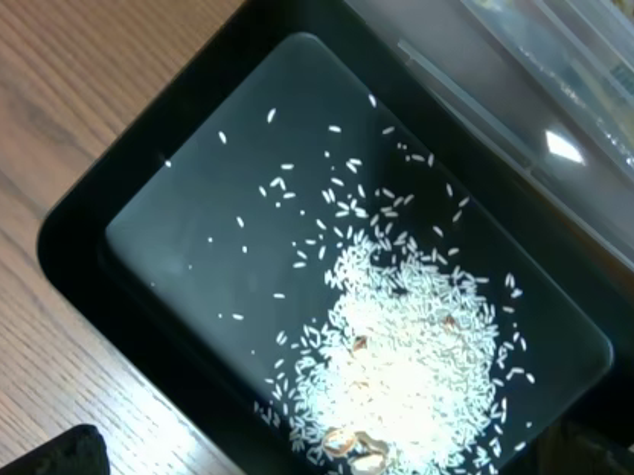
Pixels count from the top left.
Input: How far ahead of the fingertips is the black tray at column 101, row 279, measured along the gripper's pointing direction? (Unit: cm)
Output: 16.9 cm.
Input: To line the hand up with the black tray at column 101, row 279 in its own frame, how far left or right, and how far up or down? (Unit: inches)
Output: Left: 4.7 in; down: 1.9 in.
